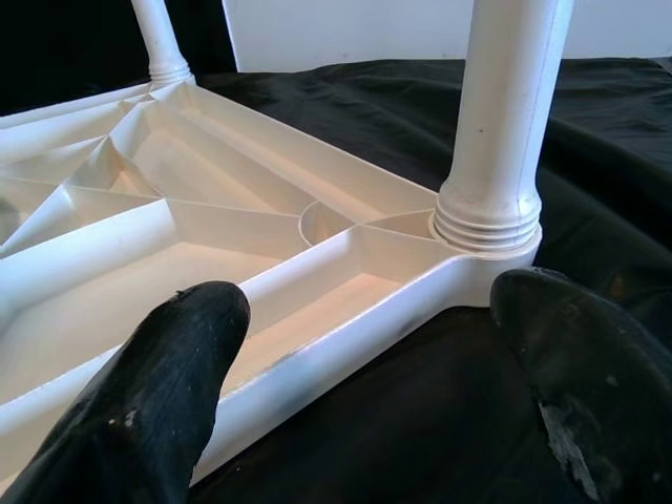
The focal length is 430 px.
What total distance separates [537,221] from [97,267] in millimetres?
227

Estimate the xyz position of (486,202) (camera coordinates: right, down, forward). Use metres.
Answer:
(0.063, -0.019, 0.177)

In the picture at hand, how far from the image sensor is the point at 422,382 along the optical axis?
0.166 meters

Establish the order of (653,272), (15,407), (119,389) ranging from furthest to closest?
(653,272) → (15,407) → (119,389)

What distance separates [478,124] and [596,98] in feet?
0.991

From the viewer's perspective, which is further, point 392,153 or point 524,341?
point 392,153

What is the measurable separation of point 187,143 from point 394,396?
0.316 metres

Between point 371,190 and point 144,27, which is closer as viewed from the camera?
point 371,190

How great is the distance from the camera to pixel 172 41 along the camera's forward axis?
0.482 metres

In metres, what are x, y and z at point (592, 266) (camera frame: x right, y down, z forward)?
(0.127, 0.010, 0.206)

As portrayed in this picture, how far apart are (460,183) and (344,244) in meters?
0.061

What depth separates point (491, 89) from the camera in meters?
0.154

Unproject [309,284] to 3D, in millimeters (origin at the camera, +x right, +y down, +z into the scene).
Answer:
(-13, 18, 198)

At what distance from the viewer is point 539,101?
0.155m

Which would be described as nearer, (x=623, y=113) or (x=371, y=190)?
(x=371, y=190)

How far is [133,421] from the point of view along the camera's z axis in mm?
57

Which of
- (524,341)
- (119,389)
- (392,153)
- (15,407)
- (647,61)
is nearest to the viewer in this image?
(119,389)

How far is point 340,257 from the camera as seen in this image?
205 millimetres

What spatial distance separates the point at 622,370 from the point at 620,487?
0.057ft

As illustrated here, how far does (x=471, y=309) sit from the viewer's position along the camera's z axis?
0.196m

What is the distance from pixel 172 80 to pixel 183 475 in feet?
1.649

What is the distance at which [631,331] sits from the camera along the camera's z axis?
0.067 m

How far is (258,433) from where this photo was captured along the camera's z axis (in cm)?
15.3
